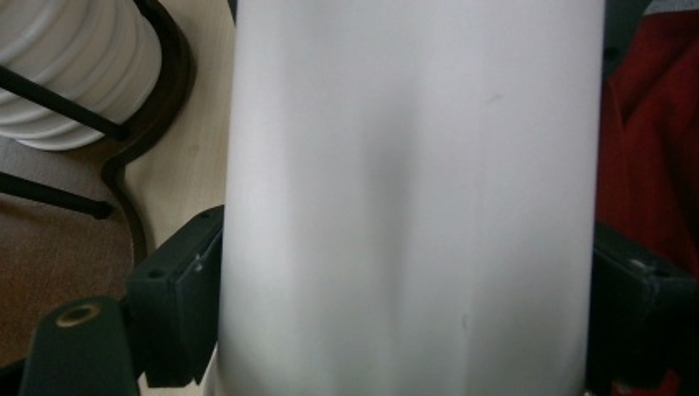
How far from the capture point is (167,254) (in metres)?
0.07

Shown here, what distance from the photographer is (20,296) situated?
155 mm

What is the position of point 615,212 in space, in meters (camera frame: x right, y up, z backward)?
(0.127, -0.007, -0.170)

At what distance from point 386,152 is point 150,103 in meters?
0.17

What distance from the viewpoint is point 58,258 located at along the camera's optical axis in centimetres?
15.9

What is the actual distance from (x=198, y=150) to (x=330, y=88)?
0.488 ft

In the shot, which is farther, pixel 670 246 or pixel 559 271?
pixel 670 246

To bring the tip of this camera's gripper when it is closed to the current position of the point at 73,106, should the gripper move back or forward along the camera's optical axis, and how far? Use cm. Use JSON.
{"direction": "forward", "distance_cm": 2.7}

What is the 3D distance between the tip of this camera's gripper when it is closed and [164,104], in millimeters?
130

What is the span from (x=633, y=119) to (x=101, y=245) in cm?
27.8

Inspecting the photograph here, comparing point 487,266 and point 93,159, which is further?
point 93,159

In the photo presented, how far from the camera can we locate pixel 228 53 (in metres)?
0.19

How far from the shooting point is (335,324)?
54 millimetres

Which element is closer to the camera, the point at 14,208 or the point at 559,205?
the point at 559,205

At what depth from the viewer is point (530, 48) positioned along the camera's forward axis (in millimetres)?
50

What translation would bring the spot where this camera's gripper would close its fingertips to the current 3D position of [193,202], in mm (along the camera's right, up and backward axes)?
(-86, 6, -61)

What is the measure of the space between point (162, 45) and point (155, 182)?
0.228 feet

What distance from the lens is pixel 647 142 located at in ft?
0.62

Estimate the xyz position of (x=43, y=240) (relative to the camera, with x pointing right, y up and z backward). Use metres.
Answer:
(-0.139, -0.019, -0.160)

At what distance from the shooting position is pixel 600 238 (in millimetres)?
66

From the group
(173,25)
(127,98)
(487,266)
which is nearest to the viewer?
(487,266)

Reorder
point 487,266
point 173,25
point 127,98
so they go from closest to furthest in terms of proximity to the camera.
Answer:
point 487,266 → point 127,98 → point 173,25

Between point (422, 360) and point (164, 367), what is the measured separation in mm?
48

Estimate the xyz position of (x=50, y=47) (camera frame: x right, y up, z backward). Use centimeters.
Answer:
(-10.5, 5.3, -12.5)

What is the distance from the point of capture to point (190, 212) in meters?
0.17

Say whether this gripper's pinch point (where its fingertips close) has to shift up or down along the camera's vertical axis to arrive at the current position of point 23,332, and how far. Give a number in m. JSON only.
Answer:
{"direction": "down", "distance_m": 0.050}

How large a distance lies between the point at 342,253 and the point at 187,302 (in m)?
0.03
